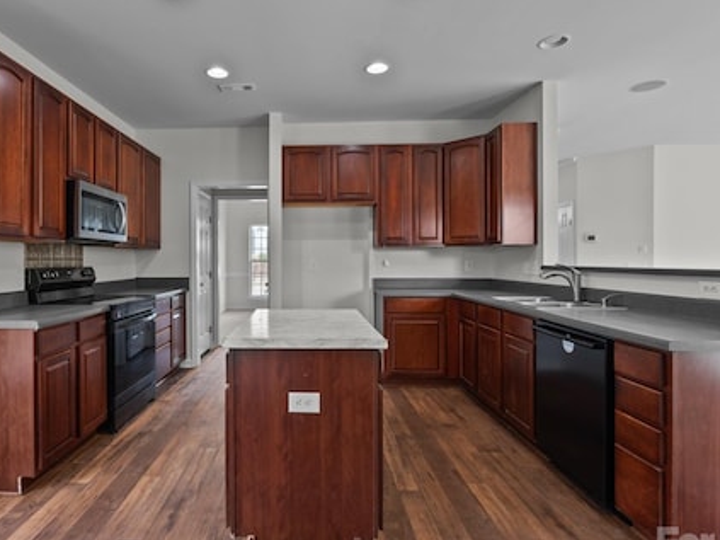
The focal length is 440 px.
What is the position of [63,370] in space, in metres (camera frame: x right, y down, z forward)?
(-1.70, 0.58, 2.29)

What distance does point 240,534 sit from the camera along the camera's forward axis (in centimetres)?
170

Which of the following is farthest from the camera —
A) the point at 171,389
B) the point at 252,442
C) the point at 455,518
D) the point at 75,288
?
the point at 171,389

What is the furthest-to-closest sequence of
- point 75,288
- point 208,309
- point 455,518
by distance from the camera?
point 208,309
point 75,288
point 455,518

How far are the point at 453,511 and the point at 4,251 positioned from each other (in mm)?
3003

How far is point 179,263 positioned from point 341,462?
3486 mm

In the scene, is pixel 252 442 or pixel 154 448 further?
pixel 154 448

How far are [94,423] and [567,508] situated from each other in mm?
2712

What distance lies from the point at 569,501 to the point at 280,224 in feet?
9.82

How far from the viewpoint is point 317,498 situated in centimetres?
175

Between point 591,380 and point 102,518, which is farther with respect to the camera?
point 591,380

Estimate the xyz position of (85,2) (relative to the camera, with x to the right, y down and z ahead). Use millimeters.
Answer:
(-1512, -1473, 2193)

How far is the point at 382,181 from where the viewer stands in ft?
14.8

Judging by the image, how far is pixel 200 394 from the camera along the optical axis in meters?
3.77

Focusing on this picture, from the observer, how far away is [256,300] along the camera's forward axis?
9530 millimetres

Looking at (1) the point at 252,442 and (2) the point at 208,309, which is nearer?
(1) the point at 252,442

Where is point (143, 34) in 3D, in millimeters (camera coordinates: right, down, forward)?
(-1370, -1482, 2574)

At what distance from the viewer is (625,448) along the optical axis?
218cm

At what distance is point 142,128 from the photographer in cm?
443

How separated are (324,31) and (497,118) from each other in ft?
8.23

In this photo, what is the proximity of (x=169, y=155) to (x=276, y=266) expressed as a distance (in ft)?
5.94

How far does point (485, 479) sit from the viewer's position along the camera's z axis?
8.50ft

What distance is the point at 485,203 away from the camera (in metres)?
4.36
